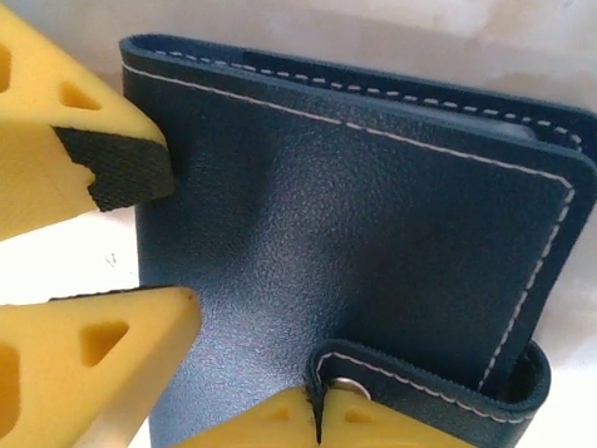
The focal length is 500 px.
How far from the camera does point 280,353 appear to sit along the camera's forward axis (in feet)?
0.312

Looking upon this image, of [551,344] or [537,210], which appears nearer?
[537,210]

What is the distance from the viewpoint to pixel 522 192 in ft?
0.209

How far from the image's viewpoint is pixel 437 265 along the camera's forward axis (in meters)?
0.073

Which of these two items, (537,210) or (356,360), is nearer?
(537,210)

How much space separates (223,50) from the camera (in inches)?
3.28

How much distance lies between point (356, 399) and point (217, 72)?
0.058 meters

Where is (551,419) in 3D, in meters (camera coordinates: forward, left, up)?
(0.099, -0.052, -0.040)

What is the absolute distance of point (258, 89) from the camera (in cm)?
7.4

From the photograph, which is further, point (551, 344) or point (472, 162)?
point (551, 344)

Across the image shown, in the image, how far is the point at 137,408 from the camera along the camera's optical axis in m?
0.067

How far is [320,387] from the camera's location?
0.284 feet

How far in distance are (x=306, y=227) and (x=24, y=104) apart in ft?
0.146

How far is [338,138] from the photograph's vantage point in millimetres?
71

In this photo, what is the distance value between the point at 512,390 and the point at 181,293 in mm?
58

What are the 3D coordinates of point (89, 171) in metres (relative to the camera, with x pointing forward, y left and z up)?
(0.081, 0.034, 0.009)

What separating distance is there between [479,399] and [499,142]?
0.041 meters

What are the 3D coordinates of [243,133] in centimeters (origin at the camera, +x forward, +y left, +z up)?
(7.8, 0.8, 1.4)

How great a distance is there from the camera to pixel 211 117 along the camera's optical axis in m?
0.079

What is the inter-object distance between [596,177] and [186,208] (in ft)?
0.212
